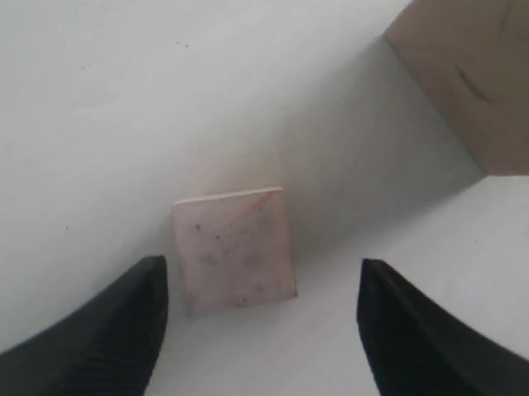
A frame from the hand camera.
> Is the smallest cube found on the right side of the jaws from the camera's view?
No
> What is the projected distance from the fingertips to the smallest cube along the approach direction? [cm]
2.5 cm
